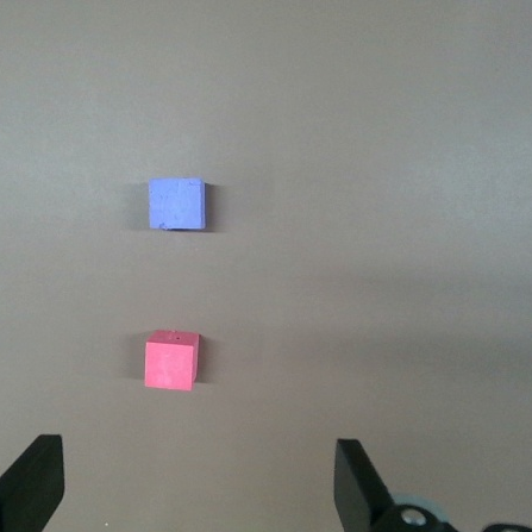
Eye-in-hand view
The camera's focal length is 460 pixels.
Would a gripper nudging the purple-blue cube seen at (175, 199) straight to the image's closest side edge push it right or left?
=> left
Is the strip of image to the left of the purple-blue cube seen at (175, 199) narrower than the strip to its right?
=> yes
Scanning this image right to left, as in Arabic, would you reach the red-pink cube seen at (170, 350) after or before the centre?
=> after
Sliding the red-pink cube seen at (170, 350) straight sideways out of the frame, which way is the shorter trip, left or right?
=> left
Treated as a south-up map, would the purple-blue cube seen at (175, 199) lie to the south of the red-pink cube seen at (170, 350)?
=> yes
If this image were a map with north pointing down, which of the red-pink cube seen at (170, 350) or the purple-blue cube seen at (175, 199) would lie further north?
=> the red-pink cube
